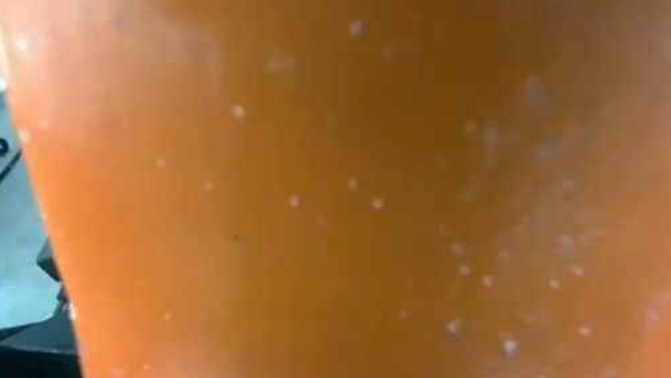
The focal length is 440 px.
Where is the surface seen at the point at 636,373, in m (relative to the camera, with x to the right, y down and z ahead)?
(0.036, 0.022, 0.054)

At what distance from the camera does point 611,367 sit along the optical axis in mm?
54

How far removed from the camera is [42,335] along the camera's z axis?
0.062 metres

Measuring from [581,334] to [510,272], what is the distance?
0.48 inches

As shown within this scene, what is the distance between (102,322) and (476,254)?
44 mm

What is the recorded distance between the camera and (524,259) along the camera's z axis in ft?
0.158

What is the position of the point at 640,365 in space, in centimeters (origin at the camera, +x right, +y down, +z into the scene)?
(3.6, 2.1, 5.4)

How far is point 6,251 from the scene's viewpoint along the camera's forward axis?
203.9 cm

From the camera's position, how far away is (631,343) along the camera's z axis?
0.053 meters

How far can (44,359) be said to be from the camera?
4.4 cm

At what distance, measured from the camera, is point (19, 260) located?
1.958 metres

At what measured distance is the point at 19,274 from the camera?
6.177ft

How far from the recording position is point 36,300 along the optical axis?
1.734 metres

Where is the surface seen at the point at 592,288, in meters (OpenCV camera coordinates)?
(0.028, 0.011, 0.050)
